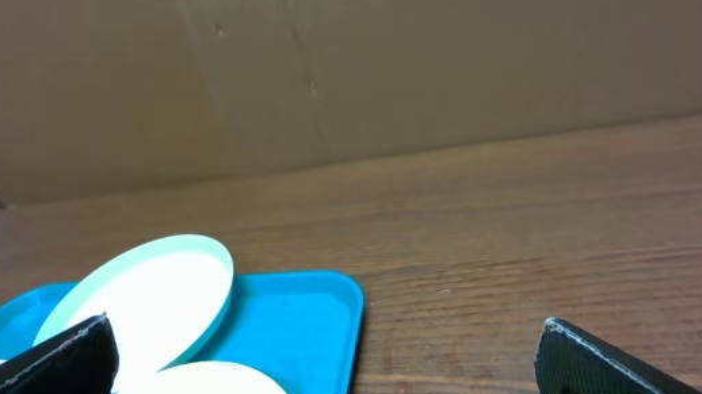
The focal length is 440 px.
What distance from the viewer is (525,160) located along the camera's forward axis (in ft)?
1.732

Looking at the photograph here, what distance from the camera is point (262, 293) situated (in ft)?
1.356

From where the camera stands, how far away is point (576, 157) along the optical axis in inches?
19.98

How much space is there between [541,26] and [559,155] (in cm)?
14.7

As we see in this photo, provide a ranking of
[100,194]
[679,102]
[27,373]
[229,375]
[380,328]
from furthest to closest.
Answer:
[100,194], [679,102], [380,328], [229,375], [27,373]

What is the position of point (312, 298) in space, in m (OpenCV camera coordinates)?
(-0.035, 0.090, 0.394)

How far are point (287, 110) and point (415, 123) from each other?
0.177 metres

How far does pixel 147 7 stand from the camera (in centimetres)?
56.5

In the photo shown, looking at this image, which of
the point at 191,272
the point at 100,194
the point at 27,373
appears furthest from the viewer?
the point at 100,194

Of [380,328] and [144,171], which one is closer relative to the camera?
[380,328]

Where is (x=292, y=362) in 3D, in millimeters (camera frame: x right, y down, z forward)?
(-45, 125, 334)

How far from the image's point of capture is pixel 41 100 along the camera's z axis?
2.256ft

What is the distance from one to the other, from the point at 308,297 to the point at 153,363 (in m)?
0.139

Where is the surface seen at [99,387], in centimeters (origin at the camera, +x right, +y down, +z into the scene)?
(-5.1, 3.9, 8.7)

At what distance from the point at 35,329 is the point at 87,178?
398 mm

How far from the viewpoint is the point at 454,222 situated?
1.475ft

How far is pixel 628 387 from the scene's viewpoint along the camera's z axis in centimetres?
7.1

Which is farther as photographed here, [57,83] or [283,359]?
[57,83]

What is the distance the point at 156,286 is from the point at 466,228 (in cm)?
31.8

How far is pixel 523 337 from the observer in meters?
0.312

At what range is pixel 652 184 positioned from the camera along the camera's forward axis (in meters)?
0.431

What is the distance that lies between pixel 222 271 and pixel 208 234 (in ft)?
0.462

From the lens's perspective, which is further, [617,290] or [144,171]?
[144,171]
